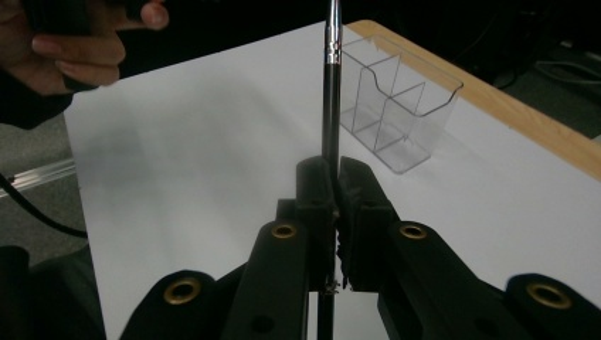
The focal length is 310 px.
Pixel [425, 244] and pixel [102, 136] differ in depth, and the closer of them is pixel [425, 244].
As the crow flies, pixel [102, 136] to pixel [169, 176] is 13 cm.
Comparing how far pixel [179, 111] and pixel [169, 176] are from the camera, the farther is pixel [179, 111].
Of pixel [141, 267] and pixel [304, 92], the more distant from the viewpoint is pixel [304, 92].
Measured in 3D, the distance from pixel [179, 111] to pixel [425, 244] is 43 cm.
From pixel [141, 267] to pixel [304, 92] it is 31 cm.
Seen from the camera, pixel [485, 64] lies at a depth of 148 cm.
